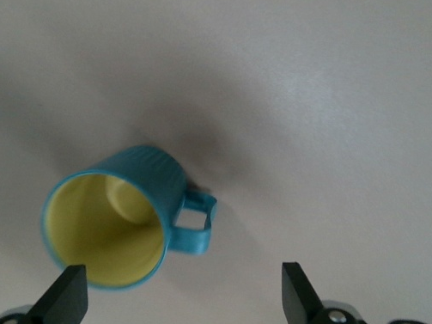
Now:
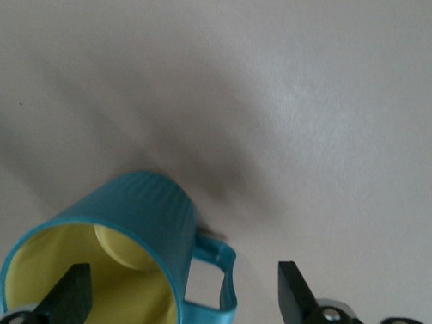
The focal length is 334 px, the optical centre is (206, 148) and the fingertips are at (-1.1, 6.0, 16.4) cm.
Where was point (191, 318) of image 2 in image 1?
[177, 238]
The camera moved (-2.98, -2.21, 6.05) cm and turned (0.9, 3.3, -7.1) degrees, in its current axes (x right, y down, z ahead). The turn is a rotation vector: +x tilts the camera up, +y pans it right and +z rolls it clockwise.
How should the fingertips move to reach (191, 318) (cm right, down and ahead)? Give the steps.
In image 1: (177, 238)
Lens distortion: small
Corrected for the turn = (177, 238) rotated by (-0.9, -3.3, 7.1) degrees = (146, 239)
Parallax in y = 239 - 318 = -79 px
Pixels from centre = 239 - 148 = 91 px
Depth = (focal length * move down - pixels from centre * move ahead) / parallax = (334 * (-2.21) - 91 * 6.05) / (-79) = (-738.14 - 550.55) / (-79) = -1288.69 / (-79) = 16.3 cm
Right of the camera = (x - centre x) * depth / focal length = (191 - 206) * 16.3 / 334 = -0.7 cm
Down from the camera = (y - centre y) * depth / focal length = (318 - 148) * 16.3 / 334 = 8.3 cm
Offset = (right, down, depth) - fingertips = (-0.7, 8.3, 16.3) - (-1.1, 6.0, 16.4) = (0.4, 2.3, -0.1) cm
Would the fingertips close on that exact spot? no
